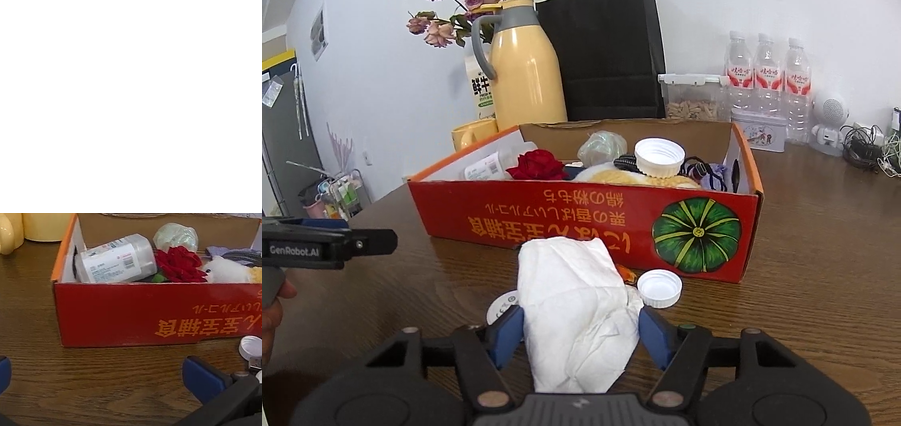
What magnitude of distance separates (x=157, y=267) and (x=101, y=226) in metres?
0.16

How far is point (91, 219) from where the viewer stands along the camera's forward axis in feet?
1.27

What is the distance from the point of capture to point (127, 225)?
399 mm

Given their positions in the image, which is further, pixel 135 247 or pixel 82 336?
pixel 135 247

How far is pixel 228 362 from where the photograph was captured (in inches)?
9.46

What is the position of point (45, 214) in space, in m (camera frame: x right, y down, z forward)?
(-0.145, -0.179, 0.422)

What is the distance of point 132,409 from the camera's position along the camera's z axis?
19.8 cm

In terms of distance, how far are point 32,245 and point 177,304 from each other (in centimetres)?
32.9

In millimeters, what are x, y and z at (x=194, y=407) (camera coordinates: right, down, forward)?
(51, 69, 201)

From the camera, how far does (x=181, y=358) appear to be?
24.4cm

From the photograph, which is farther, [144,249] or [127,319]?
[144,249]

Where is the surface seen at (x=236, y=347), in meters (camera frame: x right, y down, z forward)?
(0.106, 0.029, 0.256)

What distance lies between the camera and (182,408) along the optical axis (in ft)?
0.66

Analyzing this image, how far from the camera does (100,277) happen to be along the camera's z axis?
27.6 centimetres

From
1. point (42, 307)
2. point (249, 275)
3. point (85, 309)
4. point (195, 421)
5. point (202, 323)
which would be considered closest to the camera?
point (195, 421)

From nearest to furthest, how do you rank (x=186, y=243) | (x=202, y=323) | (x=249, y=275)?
(x=202, y=323) < (x=249, y=275) < (x=186, y=243)

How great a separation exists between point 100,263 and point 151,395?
0.468 ft

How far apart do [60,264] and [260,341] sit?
208 millimetres

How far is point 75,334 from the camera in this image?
0.23 metres

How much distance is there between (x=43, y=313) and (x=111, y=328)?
9.8cm

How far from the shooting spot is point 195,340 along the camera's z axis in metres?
0.25

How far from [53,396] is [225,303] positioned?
6.47 inches

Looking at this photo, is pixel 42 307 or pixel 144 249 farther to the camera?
pixel 42 307
